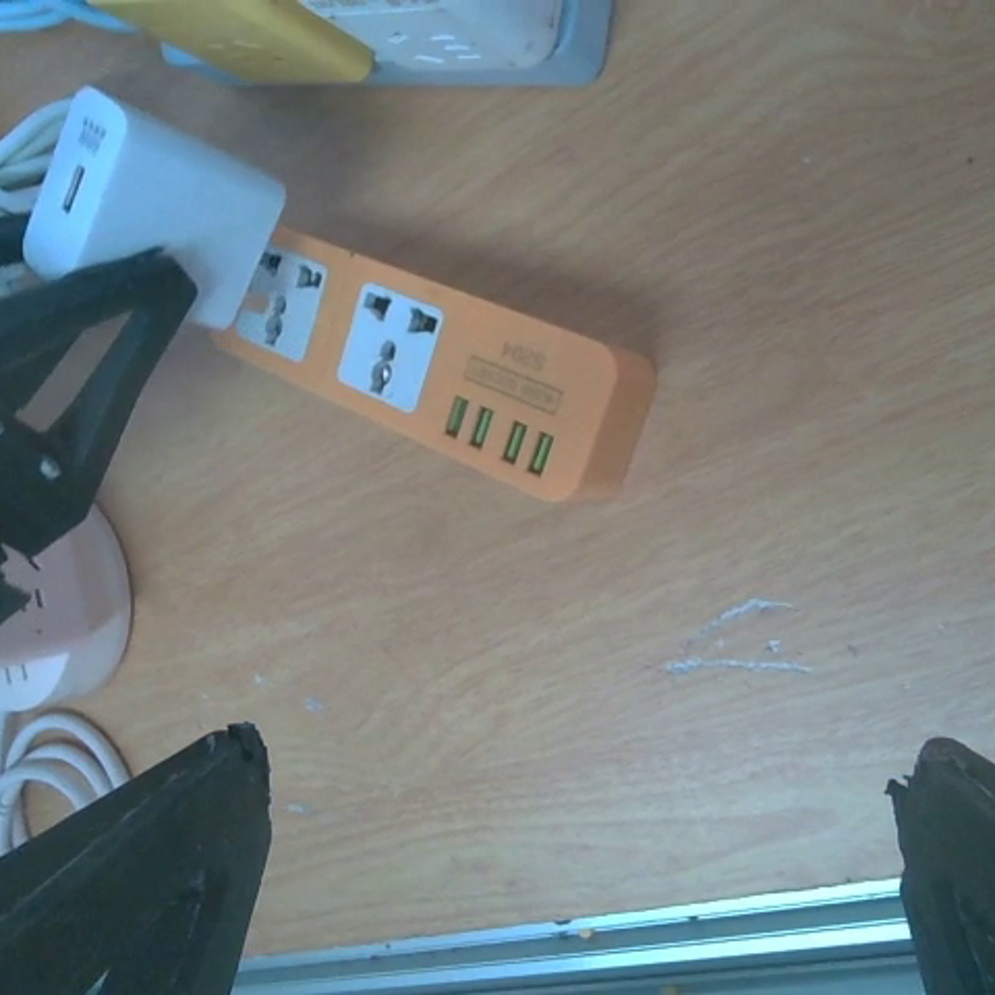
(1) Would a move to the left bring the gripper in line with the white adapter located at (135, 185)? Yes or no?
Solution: yes
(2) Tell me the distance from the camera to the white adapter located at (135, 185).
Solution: about 20.7 cm
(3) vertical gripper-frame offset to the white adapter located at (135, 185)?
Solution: up 5.2 cm
